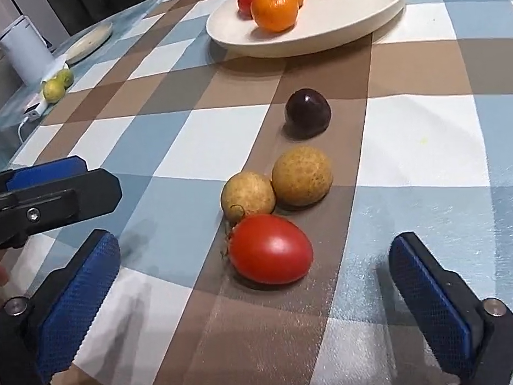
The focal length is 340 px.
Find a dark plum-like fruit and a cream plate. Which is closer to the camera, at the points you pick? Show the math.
Dark plum-like fruit: pixel (308, 112), depth ≈ 18.2 cm
Cream plate: pixel (347, 27), depth ≈ 21.3 cm
Compare the depths: 18.2 < 21.3
Answer: dark plum-like fruit
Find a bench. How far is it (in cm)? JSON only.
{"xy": [512, 115], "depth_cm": 14.5}
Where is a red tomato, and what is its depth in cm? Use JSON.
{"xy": [271, 250], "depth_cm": 12.4}
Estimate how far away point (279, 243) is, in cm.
12.4
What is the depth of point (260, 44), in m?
0.235
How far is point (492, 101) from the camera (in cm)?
15.6
